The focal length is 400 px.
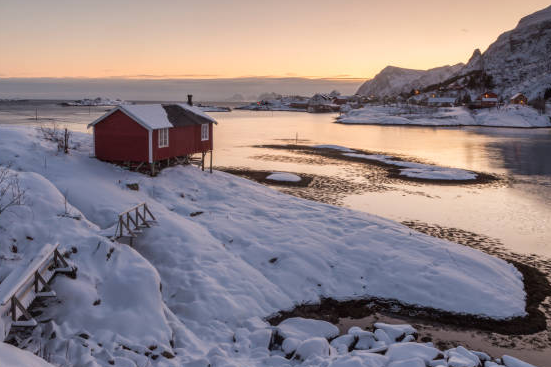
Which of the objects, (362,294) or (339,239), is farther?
(339,239)

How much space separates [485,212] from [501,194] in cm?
728

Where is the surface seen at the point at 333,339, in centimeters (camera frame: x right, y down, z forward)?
(177, 476, 1217)

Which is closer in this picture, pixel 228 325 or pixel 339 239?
pixel 228 325

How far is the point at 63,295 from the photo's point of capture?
33.4 feet

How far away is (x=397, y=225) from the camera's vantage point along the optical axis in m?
22.4

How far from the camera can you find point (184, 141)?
2995 cm

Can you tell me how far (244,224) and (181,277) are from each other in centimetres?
668

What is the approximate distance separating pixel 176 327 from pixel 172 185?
51.9ft

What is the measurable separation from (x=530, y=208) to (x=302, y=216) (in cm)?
1791

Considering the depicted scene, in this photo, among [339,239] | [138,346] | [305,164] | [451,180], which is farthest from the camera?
[305,164]

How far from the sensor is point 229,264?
52.2ft

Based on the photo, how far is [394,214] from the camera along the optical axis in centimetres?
2659

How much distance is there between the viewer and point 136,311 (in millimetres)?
10876

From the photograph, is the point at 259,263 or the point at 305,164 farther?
the point at 305,164

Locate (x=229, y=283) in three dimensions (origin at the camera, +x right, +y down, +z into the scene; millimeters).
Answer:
(-1700, 3694, 14673)

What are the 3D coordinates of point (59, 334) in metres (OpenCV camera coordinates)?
(-4.97, 3.47, 9.15)

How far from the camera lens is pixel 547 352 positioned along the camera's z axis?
12.1 m

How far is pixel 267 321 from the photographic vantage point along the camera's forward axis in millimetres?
13277

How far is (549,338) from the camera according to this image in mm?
12890

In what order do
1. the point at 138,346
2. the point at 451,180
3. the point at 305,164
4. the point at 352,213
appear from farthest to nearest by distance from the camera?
the point at 305,164
the point at 451,180
the point at 352,213
the point at 138,346

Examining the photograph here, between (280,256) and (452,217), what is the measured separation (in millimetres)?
14627

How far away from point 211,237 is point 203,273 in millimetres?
3563
